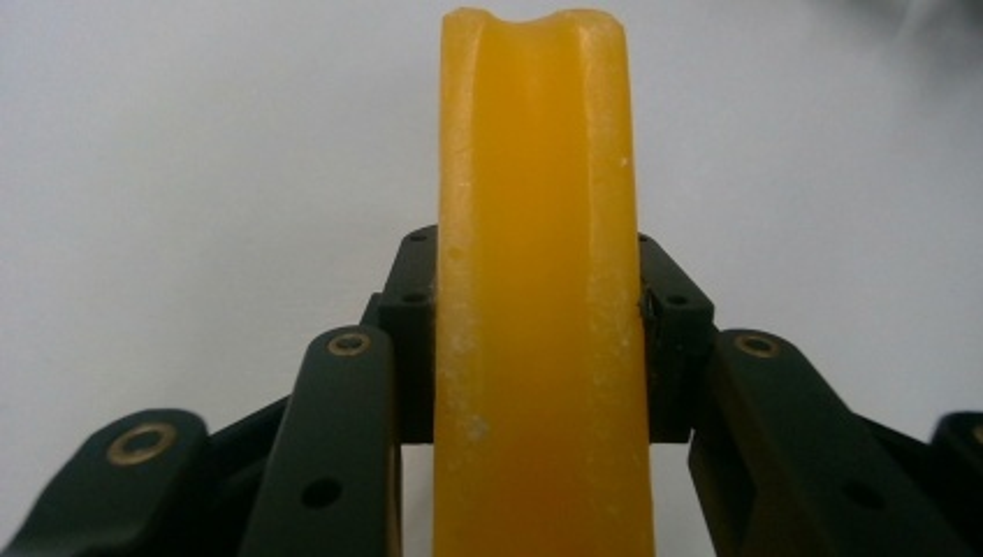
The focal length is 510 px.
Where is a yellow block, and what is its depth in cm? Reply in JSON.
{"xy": [541, 435], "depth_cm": 7.2}
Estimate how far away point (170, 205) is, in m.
0.170
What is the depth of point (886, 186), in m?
0.201
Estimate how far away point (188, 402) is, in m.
0.154
